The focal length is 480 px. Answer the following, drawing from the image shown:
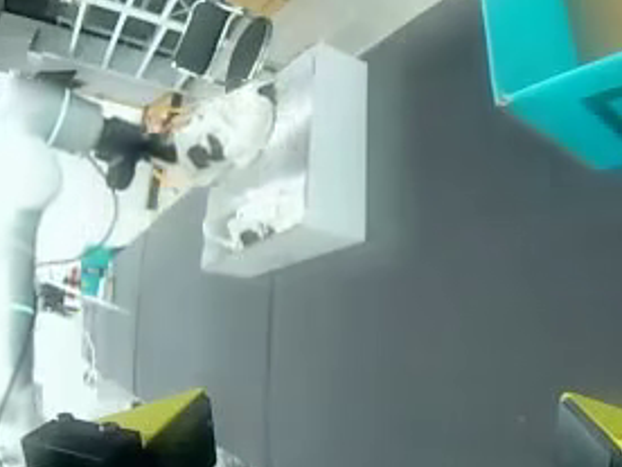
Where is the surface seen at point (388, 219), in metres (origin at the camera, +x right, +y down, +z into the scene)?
(0.099, -0.017, 0.608)

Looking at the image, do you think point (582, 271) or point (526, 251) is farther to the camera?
point (526, 251)

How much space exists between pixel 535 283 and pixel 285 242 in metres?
0.373

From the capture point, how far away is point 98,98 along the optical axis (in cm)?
476.7

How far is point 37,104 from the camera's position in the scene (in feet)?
2.127

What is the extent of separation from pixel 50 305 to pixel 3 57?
158.26 inches

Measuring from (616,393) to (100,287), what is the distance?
9.776ft

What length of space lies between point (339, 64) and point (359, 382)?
454 millimetres

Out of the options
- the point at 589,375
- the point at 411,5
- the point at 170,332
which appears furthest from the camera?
the point at 411,5

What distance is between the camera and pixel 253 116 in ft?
2.337

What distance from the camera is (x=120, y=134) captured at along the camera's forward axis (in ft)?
2.514

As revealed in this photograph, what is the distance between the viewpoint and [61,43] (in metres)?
4.531

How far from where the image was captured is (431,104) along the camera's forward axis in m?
0.572

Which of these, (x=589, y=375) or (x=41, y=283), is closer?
(x=589, y=375)

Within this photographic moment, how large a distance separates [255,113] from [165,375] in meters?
1.004

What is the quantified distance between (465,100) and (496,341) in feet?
0.918

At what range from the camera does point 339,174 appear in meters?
0.640

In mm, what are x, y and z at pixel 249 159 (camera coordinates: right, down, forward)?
(-102, -119, 764)

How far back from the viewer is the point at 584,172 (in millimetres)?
378

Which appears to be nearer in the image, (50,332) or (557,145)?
(557,145)

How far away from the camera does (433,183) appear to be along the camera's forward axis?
54.9cm

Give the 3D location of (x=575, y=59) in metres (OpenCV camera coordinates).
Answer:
(0.249, -0.170, 0.385)

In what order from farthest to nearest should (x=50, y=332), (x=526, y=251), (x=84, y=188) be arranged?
1. (x=84, y=188)
2. (x=50, y=332)
3. (x=526, y=251)
